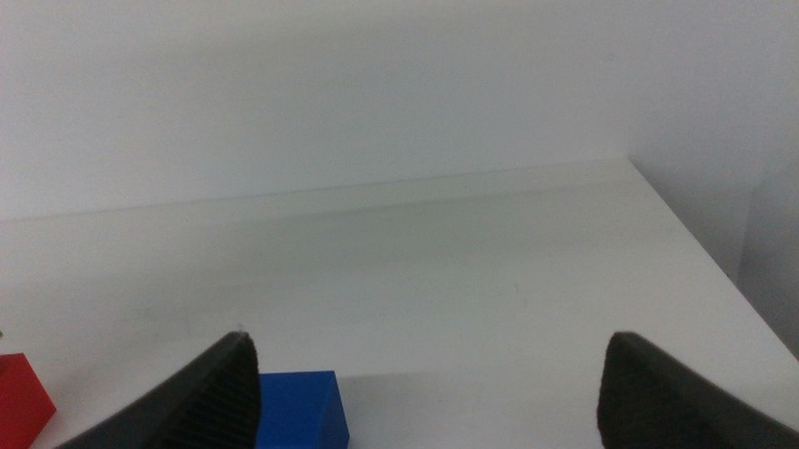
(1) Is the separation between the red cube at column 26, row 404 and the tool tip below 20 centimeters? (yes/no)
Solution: no
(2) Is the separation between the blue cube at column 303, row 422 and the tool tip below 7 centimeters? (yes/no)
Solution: no
